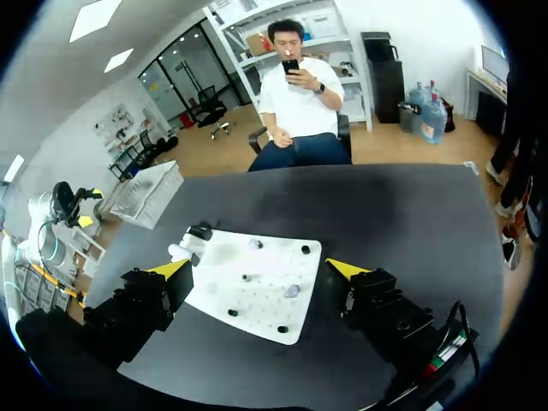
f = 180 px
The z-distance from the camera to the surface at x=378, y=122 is 160 centimeters.
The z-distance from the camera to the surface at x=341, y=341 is 16 centimeters.
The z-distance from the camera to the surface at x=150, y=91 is 343 centimeters.
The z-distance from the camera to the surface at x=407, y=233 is 21 centimeters.
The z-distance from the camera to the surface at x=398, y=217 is 23 centimeters.
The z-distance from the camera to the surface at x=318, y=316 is 19 centimeters.
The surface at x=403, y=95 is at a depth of 120 centimeters.
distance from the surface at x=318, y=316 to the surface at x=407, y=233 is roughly 18 centimeters
